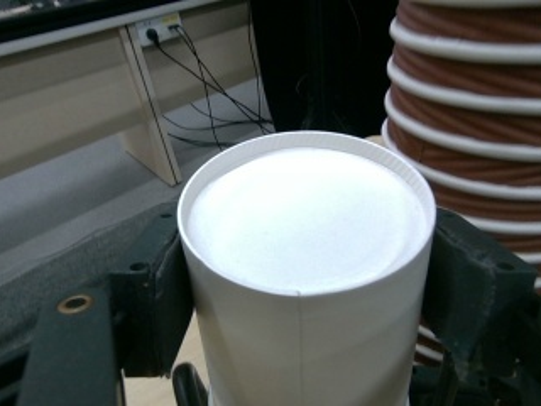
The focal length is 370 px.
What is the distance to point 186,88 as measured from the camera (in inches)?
58.90

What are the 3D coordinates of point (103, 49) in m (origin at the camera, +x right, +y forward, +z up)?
(-0.568, 1.251, 0.523)

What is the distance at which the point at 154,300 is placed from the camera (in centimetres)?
7.4

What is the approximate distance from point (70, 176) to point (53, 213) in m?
0.303

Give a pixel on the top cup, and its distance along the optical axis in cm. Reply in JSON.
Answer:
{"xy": [305, 254], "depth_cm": 7.7}

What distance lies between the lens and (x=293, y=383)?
7.7 cm

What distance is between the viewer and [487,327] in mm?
72

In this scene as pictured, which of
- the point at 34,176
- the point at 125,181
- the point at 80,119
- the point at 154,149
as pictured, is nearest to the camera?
the point at 80,119

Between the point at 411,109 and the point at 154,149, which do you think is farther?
the point at 154,149

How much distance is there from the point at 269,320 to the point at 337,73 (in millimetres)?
1336

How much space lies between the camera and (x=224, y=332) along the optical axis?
0.079 meters

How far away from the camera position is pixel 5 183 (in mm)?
1846

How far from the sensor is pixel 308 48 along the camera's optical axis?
1.243 meters

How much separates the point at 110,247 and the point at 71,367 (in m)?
1.446

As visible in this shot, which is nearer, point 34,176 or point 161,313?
point 161,313

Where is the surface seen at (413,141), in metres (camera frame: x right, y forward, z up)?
(0.052, 0.133, 0.022)

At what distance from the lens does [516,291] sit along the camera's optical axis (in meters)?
0.070

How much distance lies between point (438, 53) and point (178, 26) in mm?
1427
